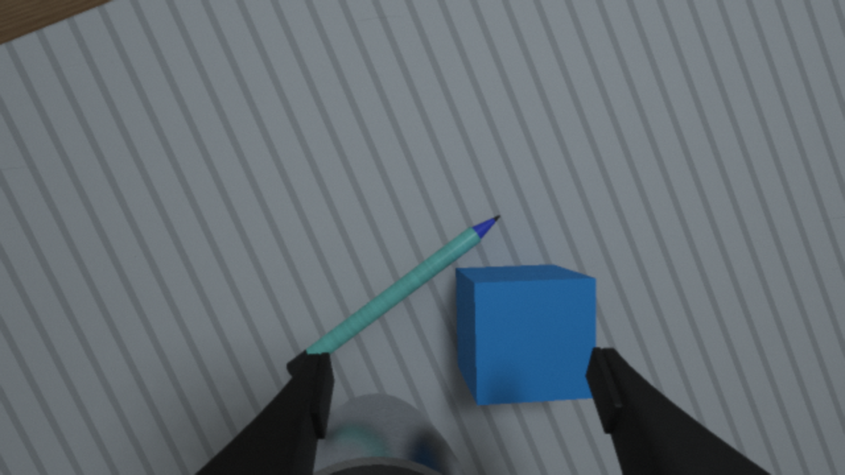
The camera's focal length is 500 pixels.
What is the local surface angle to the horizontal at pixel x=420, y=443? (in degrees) 88°
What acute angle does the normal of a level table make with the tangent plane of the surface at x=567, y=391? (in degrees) 90°
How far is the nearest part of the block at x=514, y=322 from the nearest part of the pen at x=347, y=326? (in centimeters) 0.4 cm
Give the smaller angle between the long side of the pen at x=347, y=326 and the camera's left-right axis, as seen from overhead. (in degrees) 36°
